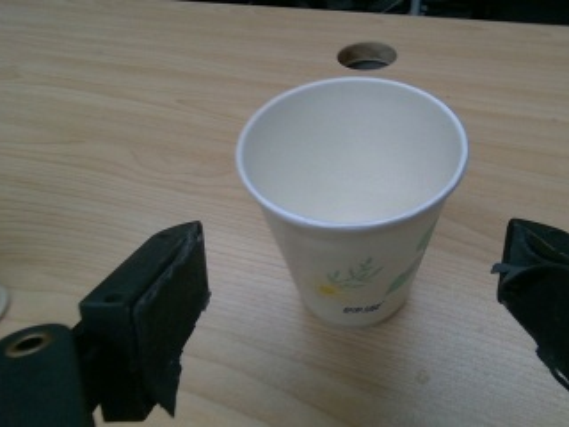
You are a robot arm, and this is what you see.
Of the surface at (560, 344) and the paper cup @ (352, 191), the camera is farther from the paper cup @ (352, 191).
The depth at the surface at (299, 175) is 0.16 m.
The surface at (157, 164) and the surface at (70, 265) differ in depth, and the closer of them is the surface at (70, 265).
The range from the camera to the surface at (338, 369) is 0.16 m.
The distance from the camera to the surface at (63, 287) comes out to 0.20 m.
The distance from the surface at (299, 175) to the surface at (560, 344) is 0.11 m.
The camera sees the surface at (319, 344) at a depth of 0.16 m.
